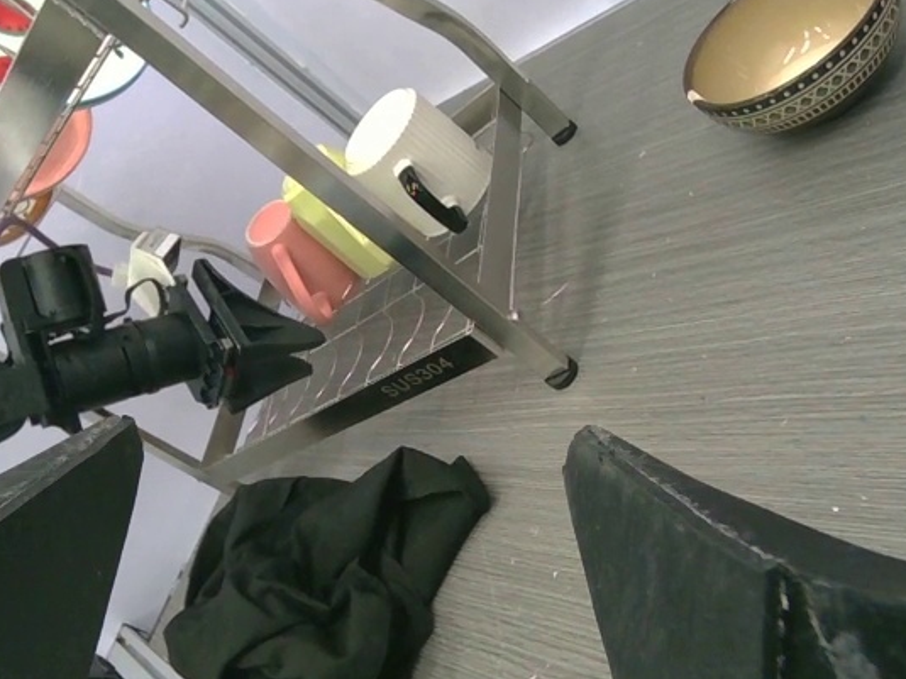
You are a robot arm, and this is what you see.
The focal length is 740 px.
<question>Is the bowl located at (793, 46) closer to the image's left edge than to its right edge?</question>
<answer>no</answer>
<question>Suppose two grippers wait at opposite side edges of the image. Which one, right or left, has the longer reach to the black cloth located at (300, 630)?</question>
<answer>right</answer>
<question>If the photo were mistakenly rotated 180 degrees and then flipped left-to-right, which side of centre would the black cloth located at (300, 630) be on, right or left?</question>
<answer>left</answer>
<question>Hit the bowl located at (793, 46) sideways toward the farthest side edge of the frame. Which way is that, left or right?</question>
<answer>left</answer>
